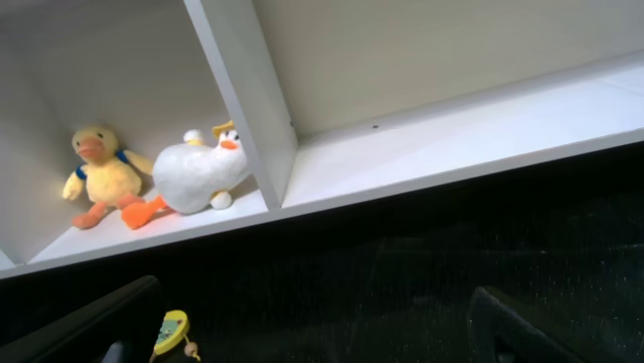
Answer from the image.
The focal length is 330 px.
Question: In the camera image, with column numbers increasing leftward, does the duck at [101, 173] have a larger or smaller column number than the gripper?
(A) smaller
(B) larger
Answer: (B)

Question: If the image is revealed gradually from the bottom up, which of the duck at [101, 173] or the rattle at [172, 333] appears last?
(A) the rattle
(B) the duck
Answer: (B)

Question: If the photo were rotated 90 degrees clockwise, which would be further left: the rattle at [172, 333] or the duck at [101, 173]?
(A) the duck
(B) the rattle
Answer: (B)

